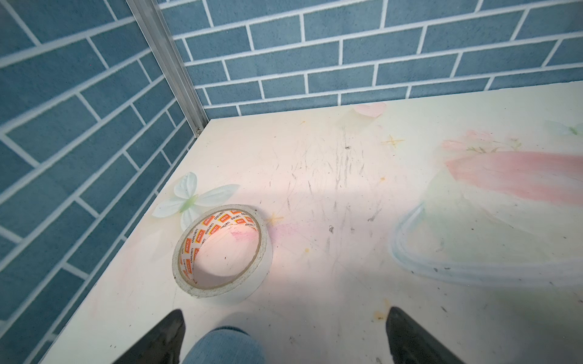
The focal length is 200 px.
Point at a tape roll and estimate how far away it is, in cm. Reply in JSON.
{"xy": [227, 293], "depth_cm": 16.5}
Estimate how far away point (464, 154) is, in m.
0.249
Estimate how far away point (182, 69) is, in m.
0.406
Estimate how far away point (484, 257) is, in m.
0.170
